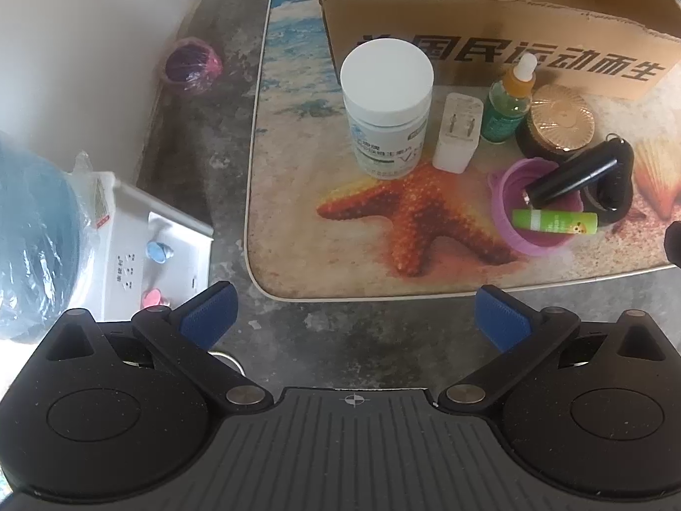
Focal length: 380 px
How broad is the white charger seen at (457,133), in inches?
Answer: 1 inch
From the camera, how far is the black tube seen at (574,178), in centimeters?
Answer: 26 centimeters
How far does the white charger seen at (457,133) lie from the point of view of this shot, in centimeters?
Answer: 26 centimeters
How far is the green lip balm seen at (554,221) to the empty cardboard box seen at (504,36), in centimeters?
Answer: 14 centimeters
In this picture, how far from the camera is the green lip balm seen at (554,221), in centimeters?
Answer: 26 centimeters
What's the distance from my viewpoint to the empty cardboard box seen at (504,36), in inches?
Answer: 9 inches
